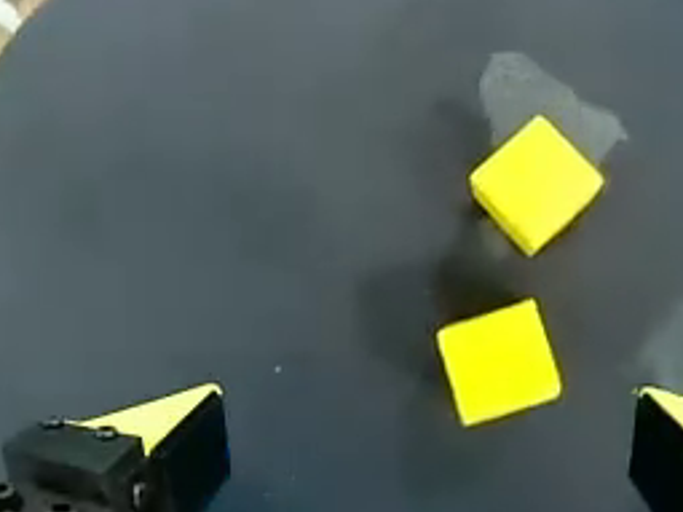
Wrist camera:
the yellow cube aperture needed: 32 mm
depth at the yellow cube: 160 mm
